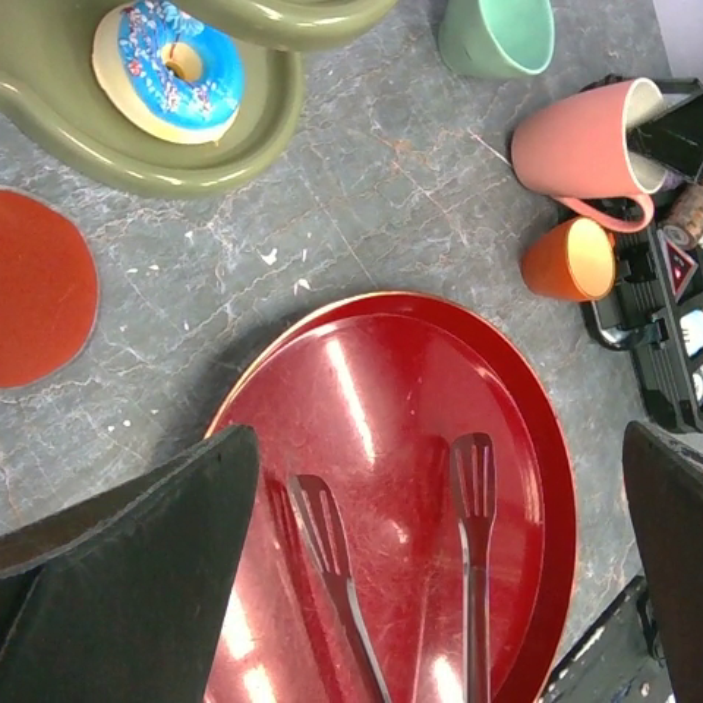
What's the distance from my viewpoint to the blue-iced sprinkle donut?
11.6 inches
left or right of the gripper, the plate @ (x=394, y=374)?
left
how far to the pink mug from the fingertips
15.2 inches
